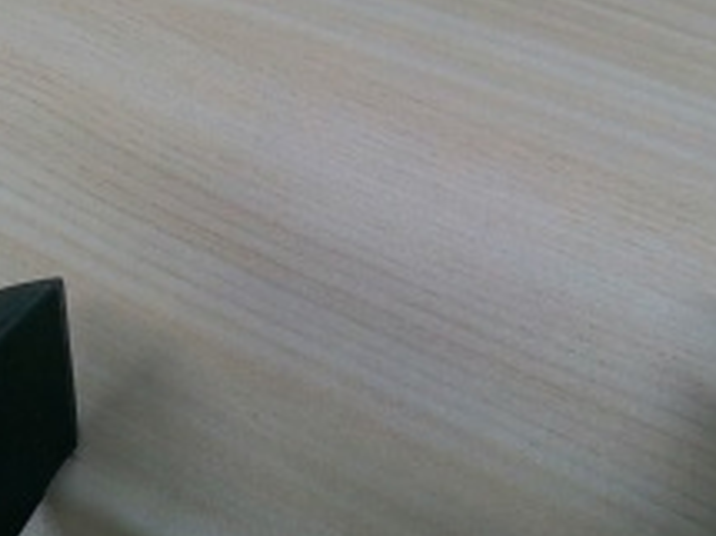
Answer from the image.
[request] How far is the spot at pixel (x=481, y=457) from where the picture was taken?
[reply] 9.8 centimeters.
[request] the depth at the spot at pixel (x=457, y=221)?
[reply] 11.3 centimeters.
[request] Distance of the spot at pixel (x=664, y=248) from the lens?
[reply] 11.2 centimeters.
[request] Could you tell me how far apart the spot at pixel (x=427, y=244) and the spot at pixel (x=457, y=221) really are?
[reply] 0.6 centimeters.
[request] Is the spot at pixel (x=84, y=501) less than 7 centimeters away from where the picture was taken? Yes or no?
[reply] No.
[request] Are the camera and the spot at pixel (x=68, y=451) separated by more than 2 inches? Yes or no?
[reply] Yes.
